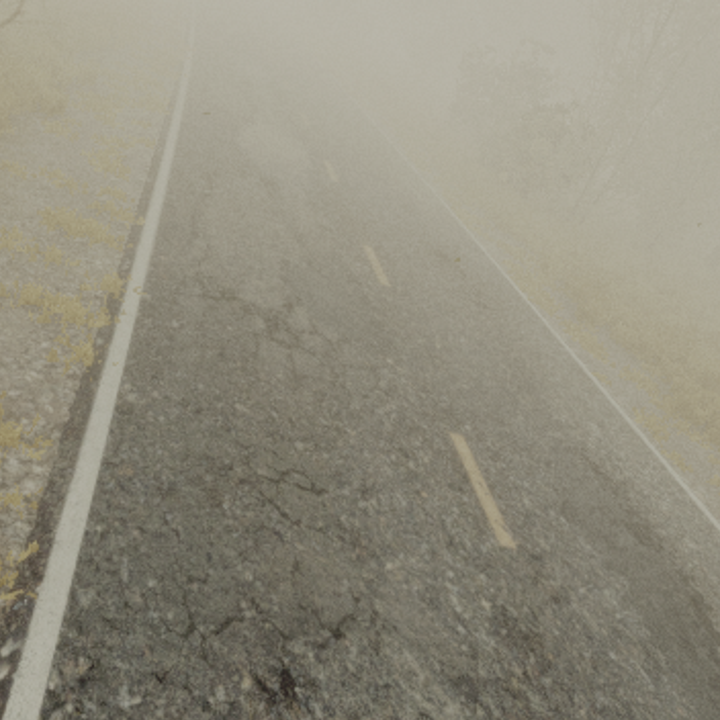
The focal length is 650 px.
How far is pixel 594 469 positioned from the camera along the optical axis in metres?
8.21

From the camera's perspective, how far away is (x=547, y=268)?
1603 centimetres

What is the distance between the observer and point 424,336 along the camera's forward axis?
360 inches

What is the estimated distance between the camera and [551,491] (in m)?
7.25

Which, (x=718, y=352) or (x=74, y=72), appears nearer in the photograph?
(x=74, y=72)

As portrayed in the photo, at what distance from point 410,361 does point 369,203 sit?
6446 mm

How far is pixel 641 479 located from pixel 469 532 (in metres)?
3.57

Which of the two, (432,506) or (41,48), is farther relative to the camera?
(41,48)

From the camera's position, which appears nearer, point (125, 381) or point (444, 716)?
point (444, 716)

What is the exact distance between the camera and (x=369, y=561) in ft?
16.8

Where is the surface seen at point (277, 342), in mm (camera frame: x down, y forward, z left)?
(-215, 7257, 955)

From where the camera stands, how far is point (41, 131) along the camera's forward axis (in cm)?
998

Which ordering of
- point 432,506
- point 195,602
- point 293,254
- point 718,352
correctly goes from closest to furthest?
point 195,602 → point 432,506 → point 293,254 → point 718,352

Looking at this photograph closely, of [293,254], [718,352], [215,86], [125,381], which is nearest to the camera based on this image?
[125,381]

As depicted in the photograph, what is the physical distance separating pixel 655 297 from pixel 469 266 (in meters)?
6.95

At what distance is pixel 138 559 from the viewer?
13.8 ft

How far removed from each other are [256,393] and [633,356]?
31.5 ft

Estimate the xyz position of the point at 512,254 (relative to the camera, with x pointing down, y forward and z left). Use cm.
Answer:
(-262, 1646, -356)

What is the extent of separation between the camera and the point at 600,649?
5566 millimetres

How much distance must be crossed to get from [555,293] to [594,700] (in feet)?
36.6

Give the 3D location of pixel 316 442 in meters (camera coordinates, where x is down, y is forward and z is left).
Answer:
(0.73, 6.05, 0.43)

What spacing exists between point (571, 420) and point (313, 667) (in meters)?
5.89

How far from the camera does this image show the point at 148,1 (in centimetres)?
2692
